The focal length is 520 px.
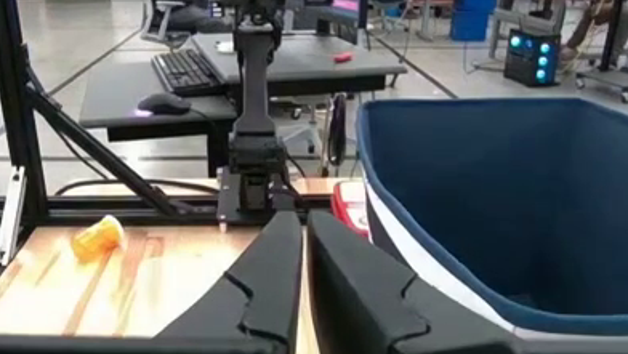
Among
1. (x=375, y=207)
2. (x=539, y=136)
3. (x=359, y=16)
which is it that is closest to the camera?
(x=375, y=207)

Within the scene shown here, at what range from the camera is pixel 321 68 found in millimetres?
1284

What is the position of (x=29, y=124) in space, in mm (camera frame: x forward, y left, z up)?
(749, 435, 80)

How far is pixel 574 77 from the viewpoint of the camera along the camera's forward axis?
5108mm

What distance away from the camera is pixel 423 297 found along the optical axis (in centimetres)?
7.2

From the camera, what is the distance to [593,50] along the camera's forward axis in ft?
17.598

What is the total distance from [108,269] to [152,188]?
15.5 centimetres

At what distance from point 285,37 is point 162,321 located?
3.922 ft

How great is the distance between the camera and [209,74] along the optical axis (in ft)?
4.419

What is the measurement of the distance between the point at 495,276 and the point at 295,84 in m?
0.700

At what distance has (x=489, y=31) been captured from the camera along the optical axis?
20.279ft

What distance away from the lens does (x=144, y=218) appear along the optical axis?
833 millimetres

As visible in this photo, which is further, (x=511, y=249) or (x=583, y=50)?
(x=583, y=50)

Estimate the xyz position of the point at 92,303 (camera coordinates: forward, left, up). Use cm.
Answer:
(65.5, 28.7, -16.4)

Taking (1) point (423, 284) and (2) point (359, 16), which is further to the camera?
(2) point (359, 16)

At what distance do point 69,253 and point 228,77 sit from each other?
2.060ft

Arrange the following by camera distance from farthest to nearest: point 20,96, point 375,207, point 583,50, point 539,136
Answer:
1. point 583,50
2. point 20,96
3. point 539,136
4. point 375,207

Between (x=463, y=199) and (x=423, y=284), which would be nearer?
(x=423, y=284)

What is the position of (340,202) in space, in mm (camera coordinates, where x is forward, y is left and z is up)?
(766, -36, -36)

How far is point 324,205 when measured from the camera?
2.954 feet

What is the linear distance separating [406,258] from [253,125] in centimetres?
45.2

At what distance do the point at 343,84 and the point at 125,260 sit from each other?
724 mm

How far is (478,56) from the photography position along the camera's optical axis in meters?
5.729
